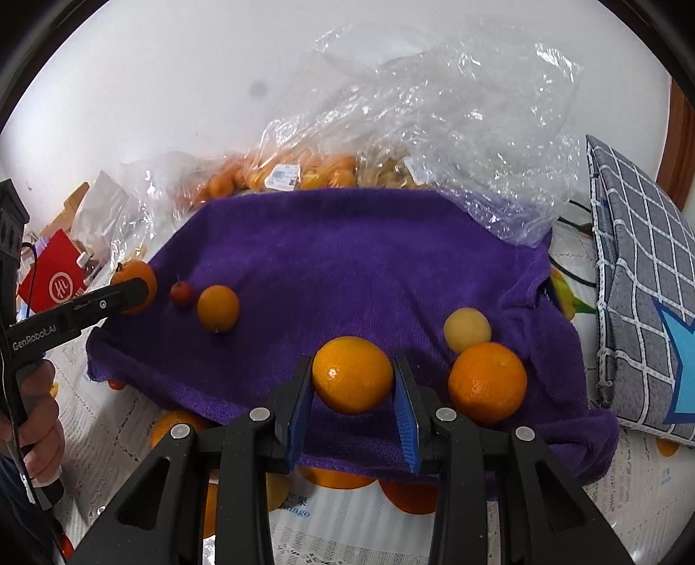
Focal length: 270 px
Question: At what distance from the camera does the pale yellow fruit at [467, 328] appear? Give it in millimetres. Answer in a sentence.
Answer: From the viewpoint of this photo, the pale yellow fruit at [467, 328] is 131 millimetres away.

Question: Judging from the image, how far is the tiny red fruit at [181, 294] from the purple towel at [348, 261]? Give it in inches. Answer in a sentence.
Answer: Going straight from the tiny red fruit at [181, 294] to the purple towel at [348, 261] covers 5.6 inches.

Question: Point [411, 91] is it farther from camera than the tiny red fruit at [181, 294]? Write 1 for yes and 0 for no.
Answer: 1

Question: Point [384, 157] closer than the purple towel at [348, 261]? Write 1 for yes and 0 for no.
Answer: 0

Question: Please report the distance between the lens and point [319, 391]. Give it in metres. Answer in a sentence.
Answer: From where the picture was taken, point [319, 391] is about 0.102 metres away.

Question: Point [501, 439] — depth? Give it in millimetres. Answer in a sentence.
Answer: The camera is separated from point [501, 439] by 65 millimetres.

